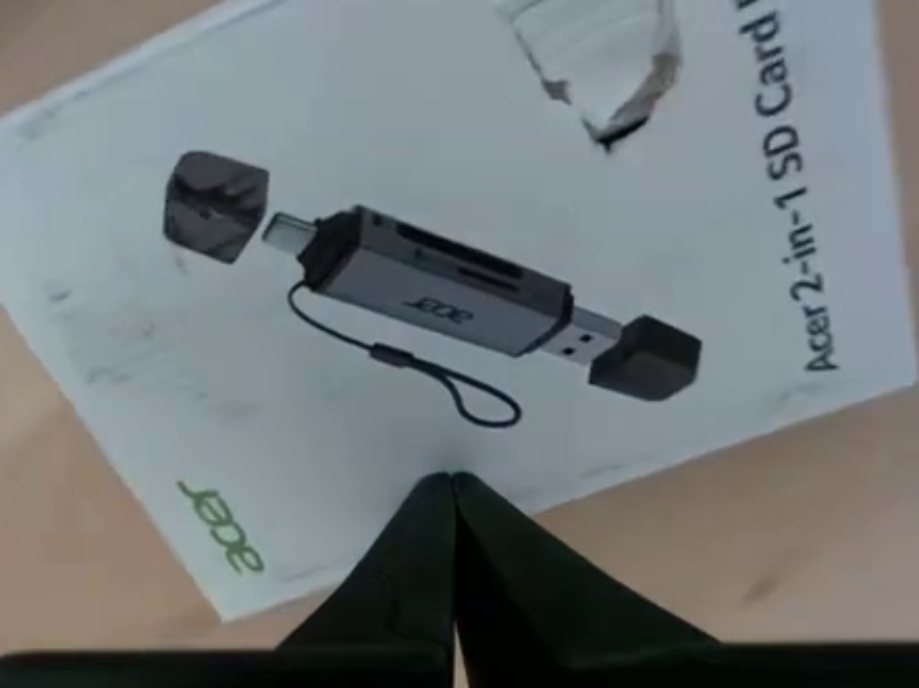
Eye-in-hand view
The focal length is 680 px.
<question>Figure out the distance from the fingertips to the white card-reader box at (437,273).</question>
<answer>~4 centimeters</answer>
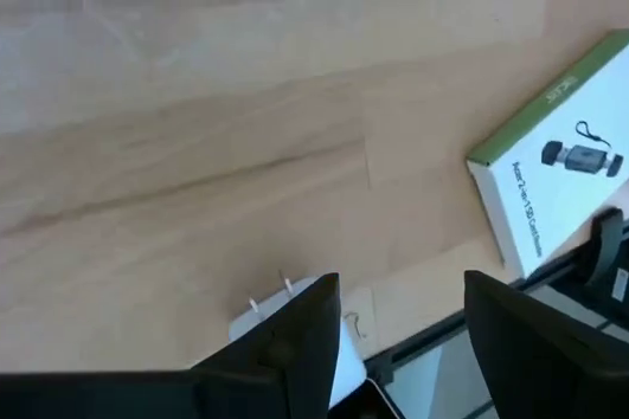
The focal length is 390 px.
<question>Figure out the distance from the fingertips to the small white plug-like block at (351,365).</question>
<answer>~6 centimeters</answer>
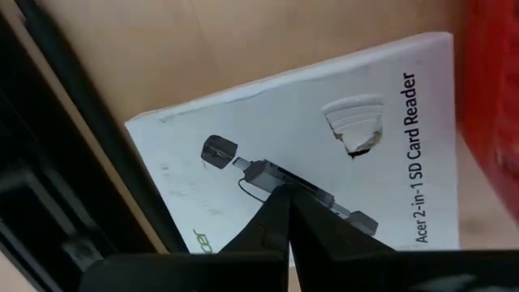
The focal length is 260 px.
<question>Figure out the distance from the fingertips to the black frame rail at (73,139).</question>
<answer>~10 centimeters</answer>
